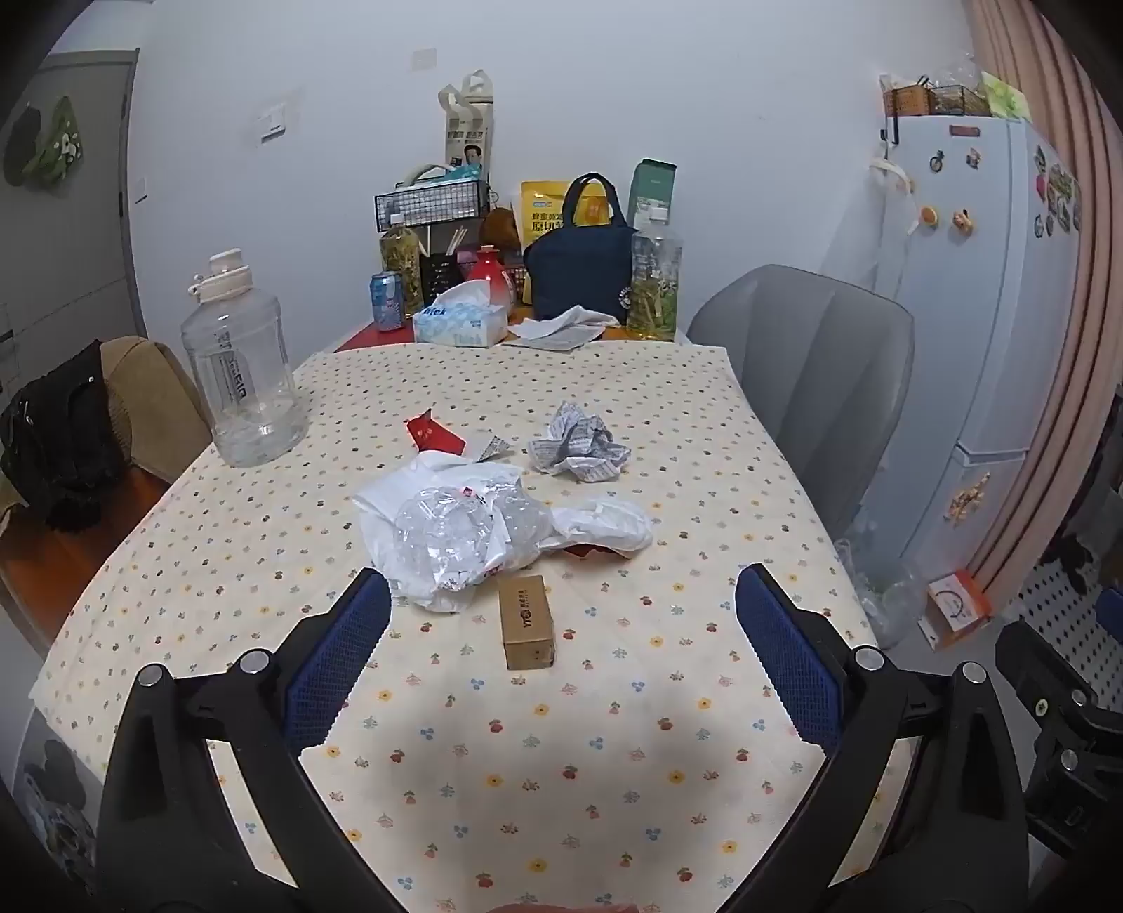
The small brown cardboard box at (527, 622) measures 2.8 centimeters across.
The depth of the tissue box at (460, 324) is 63.7 centimeters.
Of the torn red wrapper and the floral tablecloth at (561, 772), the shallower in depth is the floral tablecloth.
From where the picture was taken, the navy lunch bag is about 73.0 centimeters away.
